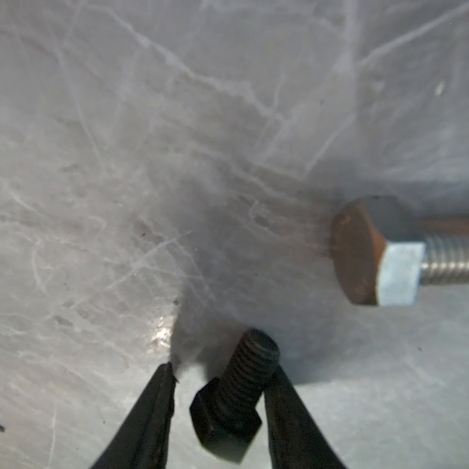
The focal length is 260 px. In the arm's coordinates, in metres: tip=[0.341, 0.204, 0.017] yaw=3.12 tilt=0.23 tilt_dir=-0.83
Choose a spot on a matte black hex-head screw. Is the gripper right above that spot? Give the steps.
Matte black hex-head screw: at (225, 417)
Going straight down, the gripper lands at: (215, 377)
Error right in the image ≈ 0.005 m
Error up in the image ≈ -0.005 m
Image right, in the arm's axes = (cos(yaw), sin(yaw)) = (cos(3.12), sin(3.12)) = (-1.000, 0.022)
Image up, in the arm's axes = (-sin(yaw), cos(yaw)) = (-0.022, -1.000)
Move = error right × image right + error up × image up = 0.005 × (-1.000, 0.022) + (-0.005) × (-0.022, -1.000) = (-0.005, 0.005) m
New position = tip + move = (0.341, 0.204) + (-0.005, 0.005) = (0.336, 0.209) m
Distance to move = √((-0.005)² + 0.005²) = 0.007 m
Lined up (within 0.02 m)? 0.007 < 0.02, so yes
